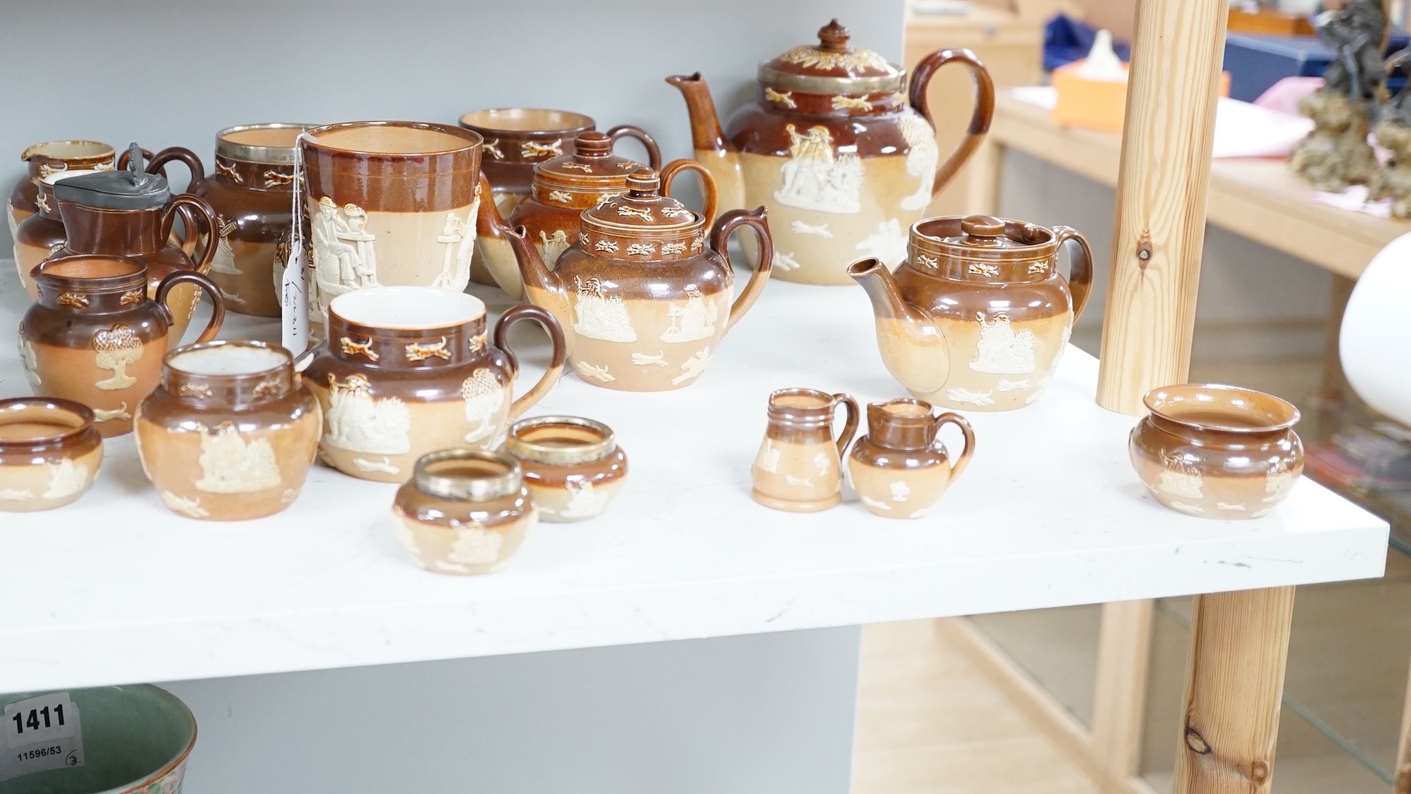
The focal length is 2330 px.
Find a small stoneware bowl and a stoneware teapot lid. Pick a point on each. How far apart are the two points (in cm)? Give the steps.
Small stoneware bowl: pixel (1218, 450), depth: about 118.9 cm
Stoneware teapot lid: pixel (832, 66), depth: about 149.7 cm
Offset in the image plane: about 27.7 cm
Depth offset = 149.7 - 118.9 = 30.8 cm
Distance = sqrt(offset in the image plane^2 + depth offset^2) = sqrt(27.7^2 + 30.8^2) = 41.4 cm
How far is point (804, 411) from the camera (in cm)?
119.4
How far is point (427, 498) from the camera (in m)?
1.115
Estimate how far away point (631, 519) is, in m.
1.185
